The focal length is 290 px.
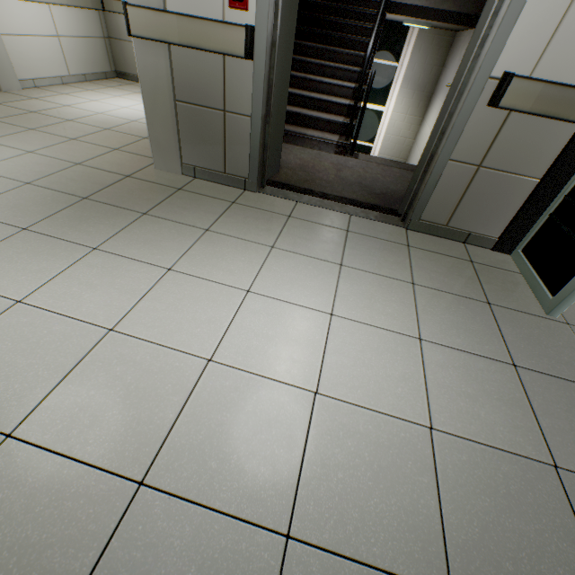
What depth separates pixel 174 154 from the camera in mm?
2623

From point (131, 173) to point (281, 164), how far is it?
5.15ft

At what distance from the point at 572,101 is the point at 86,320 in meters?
3.02

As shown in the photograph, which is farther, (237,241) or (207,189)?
(207,189)

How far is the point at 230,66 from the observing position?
2.12 metres

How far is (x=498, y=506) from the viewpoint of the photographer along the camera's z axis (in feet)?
3.39

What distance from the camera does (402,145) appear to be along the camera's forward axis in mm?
7551

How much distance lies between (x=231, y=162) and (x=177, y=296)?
5.05 ft

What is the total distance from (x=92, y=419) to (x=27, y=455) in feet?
0.64

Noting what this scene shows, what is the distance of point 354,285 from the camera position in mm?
1860

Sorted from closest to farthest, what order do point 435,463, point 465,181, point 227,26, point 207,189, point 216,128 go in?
1. point 435,463
2. point 227,26
3. point 465,181
4. point 216,128
5. point 207,189

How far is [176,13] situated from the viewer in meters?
1.96

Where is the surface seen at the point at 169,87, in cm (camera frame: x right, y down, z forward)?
(-94, -159, 229)

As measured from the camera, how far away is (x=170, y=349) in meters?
1.33

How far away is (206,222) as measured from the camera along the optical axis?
2182 mm

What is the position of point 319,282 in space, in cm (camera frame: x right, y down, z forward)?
(20, -3, 183)

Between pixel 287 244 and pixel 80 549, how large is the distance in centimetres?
177

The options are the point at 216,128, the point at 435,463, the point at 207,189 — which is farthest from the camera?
the point at 207,189

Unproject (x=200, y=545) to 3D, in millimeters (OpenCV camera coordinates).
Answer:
(-257, 765, 851)

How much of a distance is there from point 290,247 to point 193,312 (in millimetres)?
878

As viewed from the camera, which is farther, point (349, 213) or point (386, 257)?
point (349, 213)

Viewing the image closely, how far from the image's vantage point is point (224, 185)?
2705 mm

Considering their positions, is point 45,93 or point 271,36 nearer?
point 271,36
